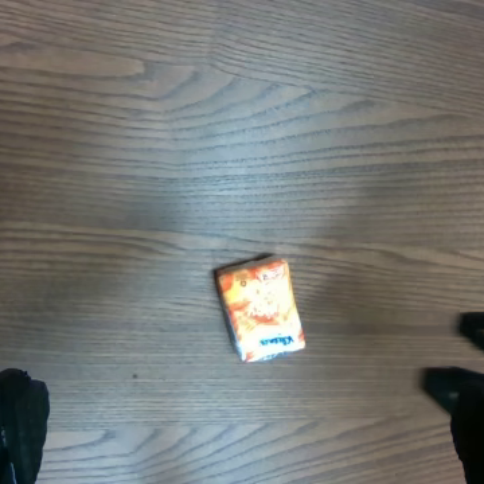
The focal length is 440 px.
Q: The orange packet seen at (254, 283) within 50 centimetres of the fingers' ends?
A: Yes
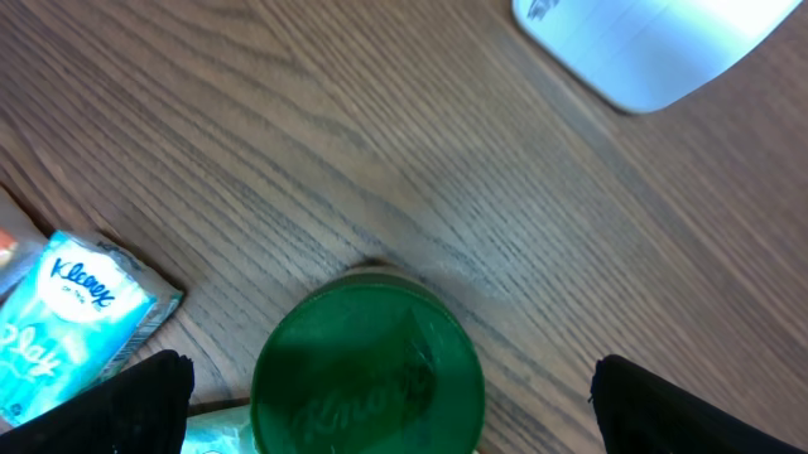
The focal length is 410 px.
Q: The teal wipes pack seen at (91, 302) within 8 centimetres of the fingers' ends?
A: No
